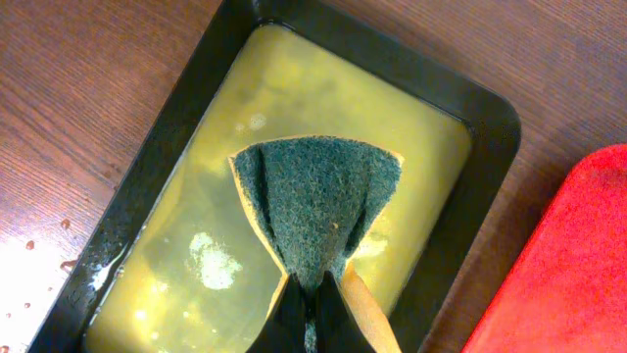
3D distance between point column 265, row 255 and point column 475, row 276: 5.7 inches.
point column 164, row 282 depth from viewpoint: 8.2 inches.
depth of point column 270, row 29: 8.7 inches.
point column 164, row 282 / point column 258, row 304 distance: 2.5 inches.
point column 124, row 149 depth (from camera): 8.4 inches.
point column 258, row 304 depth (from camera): 8.3 inches.
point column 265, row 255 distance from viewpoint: 8.4 inches.
